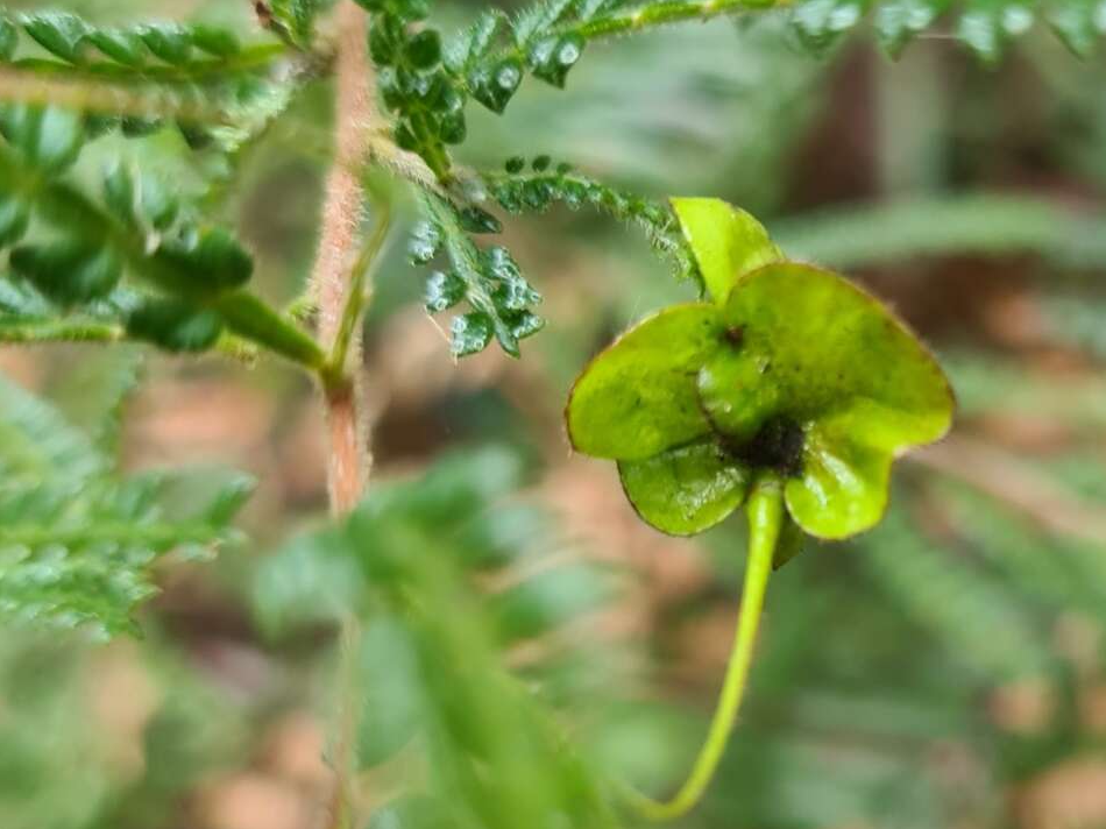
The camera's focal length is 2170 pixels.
How far is the green winged fruit capsule seen at column 760, row 389 from where the picture was taken? About 8.9 cm.
Please report the distance between the lens and the spot at pixel column 63, row 536. It's roughly 9.5 cm from the lens.
distance camera the spot at pixel column 461, row 734 Its depth is about 7.4 cm.
how far apart the green winged fruit capsule seen at column 760, row 389 and the spot at pixel column 402, row 607 Looks like 1.9 cm.
depth of the spot at pixel column 402, row 607 Around 7.7 cm.
What depth would a depth sensor at the camera report for the spot at pixel column 1, row 597? The spot at pixel column 1, row 597 sits about 9.2 cm away.
